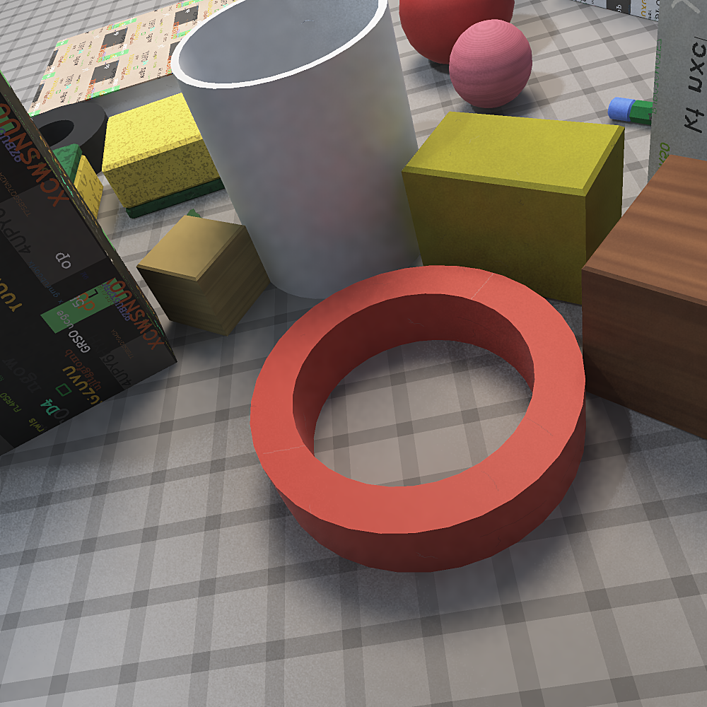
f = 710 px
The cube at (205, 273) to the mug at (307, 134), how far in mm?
A string stretched from the cube at (205, 273) to the mug at (307, 134) would measure 68 mm.

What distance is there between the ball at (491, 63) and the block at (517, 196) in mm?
A straight line from the ball at (491, 63) to the block at (517, 196) would be 125 mm long.

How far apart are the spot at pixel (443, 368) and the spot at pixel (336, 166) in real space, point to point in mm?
The distance separating the spot at pixel (443, 368) and the spot at pixel (336, 166) is roughly 80 mm.

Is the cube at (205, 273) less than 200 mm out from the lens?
No

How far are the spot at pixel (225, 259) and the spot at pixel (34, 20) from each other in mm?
Measured point to point, the spot at pixel (225, 259) and the spot at pixel (34, 20) are 501 mm apart.

